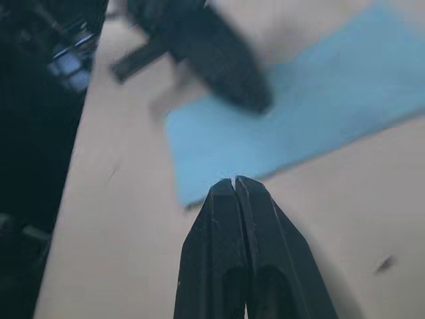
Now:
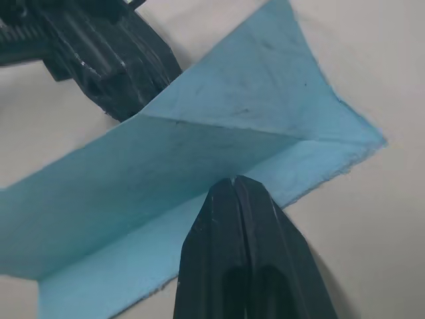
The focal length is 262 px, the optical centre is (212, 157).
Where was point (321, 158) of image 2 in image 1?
[396, 108]
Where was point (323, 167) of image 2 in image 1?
[396, 114]
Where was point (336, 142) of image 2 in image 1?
[410, 97]
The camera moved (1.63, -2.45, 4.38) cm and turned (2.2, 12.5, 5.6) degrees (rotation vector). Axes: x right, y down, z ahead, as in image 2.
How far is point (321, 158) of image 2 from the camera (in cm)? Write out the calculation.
In image 1: (396, 108)
Lens distortion: small
With the camera's turn undone = (396, 108) rotated by (-2.2, -12.5, -5.6) degrees = (316, 110)
Parallax in y = 110 - 158 = -48 px
Pixels from centre = 110 - 157 = -47 px
Depth = (focal length * move down - pixels from centre * move ahead) / parallax = (262 * (-2.45) - (-47) * 4.38) / (-48) = (-641.9 - (-205.86)) / (-48) = -436.04 / (-48) = 9.1 cm
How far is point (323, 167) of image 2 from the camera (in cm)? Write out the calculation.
In image 1: (396, 114)
Lens distortion: small
With the camera's turn undone = (396, 114) rotated by (-2.2, -12.5, -5.6) degrees = (316, 115)
Parallax in y = 115 - 167 = -52 px
Pixels from centre = 115 - 157 = -42 px
Depth = (focal length * move down - pixels from centre * move ahead) / parallax = (262 * (-2.45) - (-42) * 4.38) / (-52) = (-641.9 - (-183.96)) / (-52) = -457.94 / (-52) = 8.8 cm
